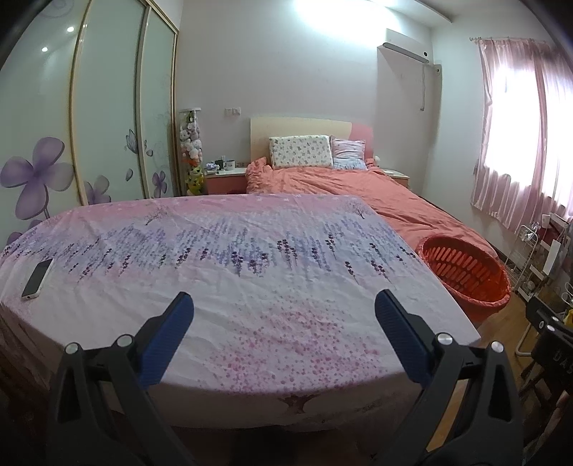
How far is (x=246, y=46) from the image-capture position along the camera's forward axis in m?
1.767

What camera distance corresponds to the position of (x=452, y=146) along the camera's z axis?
219.9 cm

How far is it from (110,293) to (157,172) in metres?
1.863

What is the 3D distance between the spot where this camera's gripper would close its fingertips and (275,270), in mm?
221

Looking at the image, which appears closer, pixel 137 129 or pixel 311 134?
pixel 137 129

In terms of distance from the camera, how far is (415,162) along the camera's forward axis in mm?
2733

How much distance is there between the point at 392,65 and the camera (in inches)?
80.02

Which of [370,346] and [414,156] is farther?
[414,156]

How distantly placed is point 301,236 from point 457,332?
0.342 metres

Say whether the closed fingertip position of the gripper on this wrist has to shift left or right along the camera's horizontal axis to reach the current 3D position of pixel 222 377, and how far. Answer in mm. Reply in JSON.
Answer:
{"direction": "left", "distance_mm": 64}

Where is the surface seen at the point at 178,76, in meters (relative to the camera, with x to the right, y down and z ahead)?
(-1.207, -1.774, 1.781)

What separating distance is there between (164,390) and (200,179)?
2.379 metres

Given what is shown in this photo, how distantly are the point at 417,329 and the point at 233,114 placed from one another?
100.52 inches

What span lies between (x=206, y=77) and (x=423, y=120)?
2946 millimetres

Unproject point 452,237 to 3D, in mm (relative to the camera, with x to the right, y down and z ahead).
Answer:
(458, 9, 479)

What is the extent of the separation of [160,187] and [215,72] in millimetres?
1403

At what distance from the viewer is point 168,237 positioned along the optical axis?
0.426m

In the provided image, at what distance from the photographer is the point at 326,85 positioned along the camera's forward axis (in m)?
2.124

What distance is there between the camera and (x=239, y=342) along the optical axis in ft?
0.737

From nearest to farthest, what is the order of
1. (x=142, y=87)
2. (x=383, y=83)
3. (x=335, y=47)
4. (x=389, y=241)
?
1. (x=389, y=241)
2. (x=142, y=87)
3. (x=335, y=47)
4. (x=383, y=83)

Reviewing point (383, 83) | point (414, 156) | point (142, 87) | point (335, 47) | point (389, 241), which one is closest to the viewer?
point (389, 241)

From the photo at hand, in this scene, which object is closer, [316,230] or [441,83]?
[316,230]

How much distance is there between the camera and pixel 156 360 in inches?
2.60

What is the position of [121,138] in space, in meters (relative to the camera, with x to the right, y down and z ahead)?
(-1.142, -0.667, 1.108)

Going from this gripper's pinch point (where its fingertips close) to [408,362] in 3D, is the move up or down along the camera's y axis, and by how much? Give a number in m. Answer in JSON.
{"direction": "down", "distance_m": 0.020}

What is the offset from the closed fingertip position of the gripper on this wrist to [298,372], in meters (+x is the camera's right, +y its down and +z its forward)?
(0.013, 0.107, 0.064)

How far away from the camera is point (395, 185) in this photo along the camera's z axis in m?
1.892
